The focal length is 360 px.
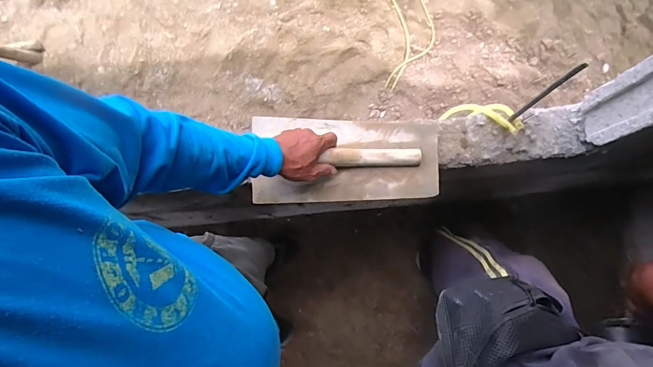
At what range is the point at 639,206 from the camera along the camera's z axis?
3.753 ft

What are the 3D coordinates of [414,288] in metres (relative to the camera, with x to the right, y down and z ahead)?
(0.324, 0.388, 1.317)

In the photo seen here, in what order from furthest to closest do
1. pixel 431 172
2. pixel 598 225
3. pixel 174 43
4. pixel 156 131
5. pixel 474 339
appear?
1. pixel 174 43
2. pixel 598 225
3. pixel 431 172
4. pixel 474 339
5. pixel 156 131

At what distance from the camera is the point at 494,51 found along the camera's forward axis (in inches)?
74.68

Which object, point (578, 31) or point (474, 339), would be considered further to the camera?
point (578, 31)

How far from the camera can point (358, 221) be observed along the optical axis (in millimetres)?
1350

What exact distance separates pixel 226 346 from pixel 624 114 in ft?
2.184

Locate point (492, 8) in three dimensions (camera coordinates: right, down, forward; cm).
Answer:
(89.6, -94.6, 193.5)

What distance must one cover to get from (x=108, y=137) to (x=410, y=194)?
474mm

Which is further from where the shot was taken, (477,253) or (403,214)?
(403,214)

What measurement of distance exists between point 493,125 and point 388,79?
1162mm

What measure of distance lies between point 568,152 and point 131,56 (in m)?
1.845

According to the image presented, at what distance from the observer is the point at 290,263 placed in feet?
4.415

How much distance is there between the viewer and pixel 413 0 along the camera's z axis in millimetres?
1956

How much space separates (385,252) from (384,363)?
0.397 m

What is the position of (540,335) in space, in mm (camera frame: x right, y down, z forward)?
(263, 186, 439)

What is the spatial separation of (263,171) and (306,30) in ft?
4.637

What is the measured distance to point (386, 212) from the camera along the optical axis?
1.353m

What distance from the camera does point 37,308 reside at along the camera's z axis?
0.167m

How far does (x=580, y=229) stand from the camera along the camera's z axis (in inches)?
49.79

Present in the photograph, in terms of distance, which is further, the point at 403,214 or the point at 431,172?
the point at 403,214

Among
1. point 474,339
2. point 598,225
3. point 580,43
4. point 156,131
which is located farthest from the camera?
point 580,43

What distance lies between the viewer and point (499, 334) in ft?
1.430
